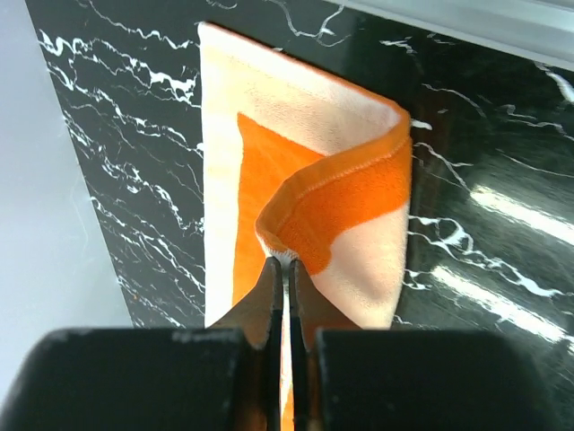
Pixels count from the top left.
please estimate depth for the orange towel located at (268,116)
Approximately 27.0 centimeters.
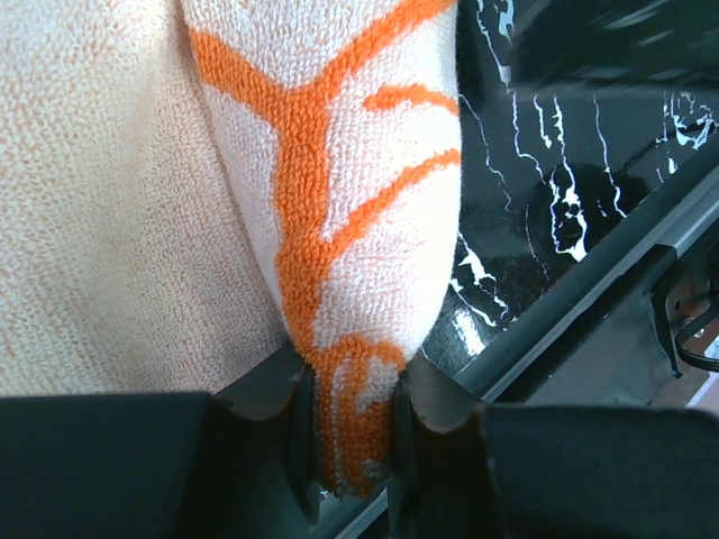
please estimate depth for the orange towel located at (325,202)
Approximately 10.4 centimeters.
